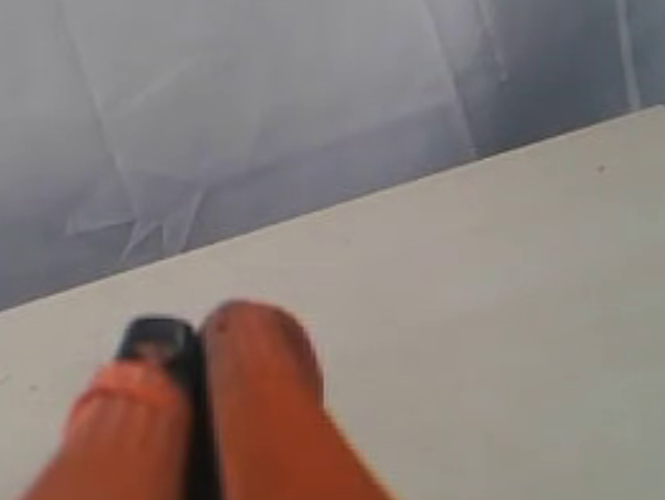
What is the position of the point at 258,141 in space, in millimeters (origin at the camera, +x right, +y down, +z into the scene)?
(-47, -68, 799)

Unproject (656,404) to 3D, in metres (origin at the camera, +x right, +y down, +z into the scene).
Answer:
(0.122, 0.057, 0.507)

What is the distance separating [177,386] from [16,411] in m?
0.525

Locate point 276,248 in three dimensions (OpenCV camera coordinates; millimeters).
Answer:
(-31, -1, 692)

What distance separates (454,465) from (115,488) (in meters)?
0.424

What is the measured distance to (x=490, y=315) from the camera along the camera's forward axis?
23.17 inches

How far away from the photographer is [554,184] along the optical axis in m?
0.691

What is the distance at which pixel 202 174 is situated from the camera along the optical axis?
79.9cm

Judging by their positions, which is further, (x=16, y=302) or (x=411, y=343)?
(x=16, y=302)

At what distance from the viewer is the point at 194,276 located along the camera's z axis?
0.686 metres

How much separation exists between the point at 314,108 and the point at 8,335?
24.6 centimetres

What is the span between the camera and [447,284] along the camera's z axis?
2.033 feet

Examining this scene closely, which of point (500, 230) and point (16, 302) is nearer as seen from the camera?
point (500, 230)

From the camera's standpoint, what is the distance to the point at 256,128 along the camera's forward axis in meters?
0.794

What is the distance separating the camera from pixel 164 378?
0.329 feet

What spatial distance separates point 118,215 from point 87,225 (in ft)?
0.067

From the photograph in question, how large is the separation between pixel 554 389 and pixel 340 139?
320 millimetres

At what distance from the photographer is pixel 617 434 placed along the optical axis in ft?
1.630

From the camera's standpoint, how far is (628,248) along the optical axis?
2.020ft

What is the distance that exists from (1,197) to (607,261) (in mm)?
374
